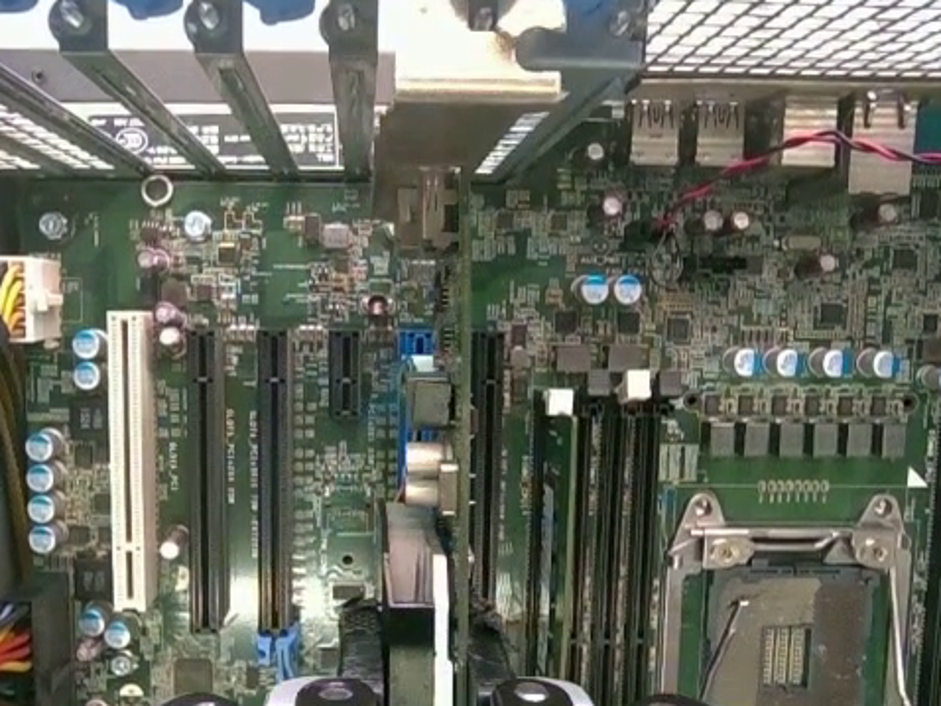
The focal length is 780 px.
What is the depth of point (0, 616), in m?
0.208
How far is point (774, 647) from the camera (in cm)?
23.7
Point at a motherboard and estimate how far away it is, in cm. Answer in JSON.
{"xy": [697, 396], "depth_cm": 23.0}
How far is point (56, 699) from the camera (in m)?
0.220
